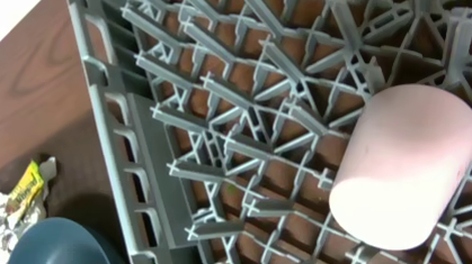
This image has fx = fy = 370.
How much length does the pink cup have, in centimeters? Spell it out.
ten centimetres
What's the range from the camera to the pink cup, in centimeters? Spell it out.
twenty centimetres
